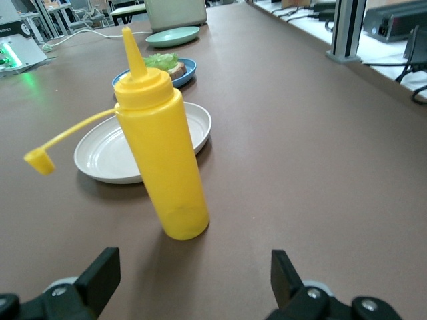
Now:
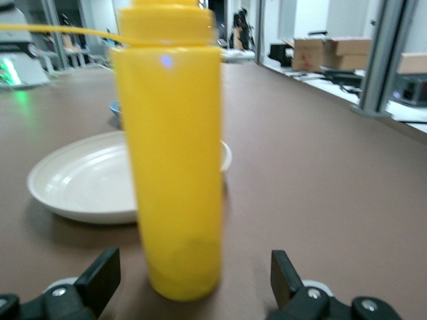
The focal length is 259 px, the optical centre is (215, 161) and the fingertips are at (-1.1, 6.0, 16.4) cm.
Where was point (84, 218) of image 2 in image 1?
[118, 181]
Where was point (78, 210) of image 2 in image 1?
[112, 177]
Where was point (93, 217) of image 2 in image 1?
[124, 179]
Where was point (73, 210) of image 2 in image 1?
[109, 177]
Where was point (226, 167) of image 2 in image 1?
[209, 130]
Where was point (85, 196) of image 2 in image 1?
[114, 165]
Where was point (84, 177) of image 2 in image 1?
[109, 151]
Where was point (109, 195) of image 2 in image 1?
[130, 163]
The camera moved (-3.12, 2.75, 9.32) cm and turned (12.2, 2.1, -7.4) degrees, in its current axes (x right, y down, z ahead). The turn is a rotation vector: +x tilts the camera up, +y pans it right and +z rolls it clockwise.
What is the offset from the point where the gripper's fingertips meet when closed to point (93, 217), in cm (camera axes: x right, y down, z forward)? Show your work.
In image 1: (124, 179)
Lens distortion: small
Corrected for the turn = (124, 179) rotated by (-12.2, -2.1, 7.4) degrees = (105, 223)
Shift in x = 105 - 93 = 12 px
Pixels from centre = 105 - 215 = -110 px
Depth = (focal length * move right - pixels from centre * move ahead) / shift = (259 * (-3.12) - (-110) * 9.32) / 12 = (-808.08 - (-1025.2)) / 12 = 217.12 / 12 = 18.1 cm
Right of the camera = (x - centre x) * depth / focal length = (93 - 215) * 18.1 / 259 = -8.5 cm
Down from the camera = (y - centre y) * depth / focal length = (217 - 161) * 18.1 / 259 = 3.9 cm
Offset = (right, down, depth) - fingertips = (-8.5, 3.9, 18.1) - (-1.1, 6.0, 16.4) = (-7.4, -2.1, 1.7) cm
If I closed now, would that point be between the fingertips? no
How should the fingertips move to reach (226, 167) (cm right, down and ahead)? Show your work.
In image 1: (209, 130)
Lens distortion: small
Corrected for the turn = (209, 130) rotated by (-12.2, -2.1, 7.4) degrees = (200, 184)
Shift in x = 200 - 226 = -26 px
Pixels from centre = 200 - 215 = -15 px
Depth = (focal length * move right - pixels from centre * move ahead) / shift = (259 * (-3.12) - (-15) * 9.32) / (-26) = (-808.08 - (-139.8)) / (-26) = -668.28 / (-26) = 25.7 cm
Right of the camera = (x - centre x) * depth / focal length = (226 - 215) * 25.7 / 259 = 1.1 cm
Down from the camera = (y - centre y) * depth / focal length = (167 - 161) * 25.7 / 259 = 0.6 cm
Offset = (right, down, depth) - fingertips = (1.1, 0.6, 25.7) - (-1.1, 6.0, 16.4) = (2.2, -5.4, 9.3) cm
If I closed now, would that point be between the fingertips? no
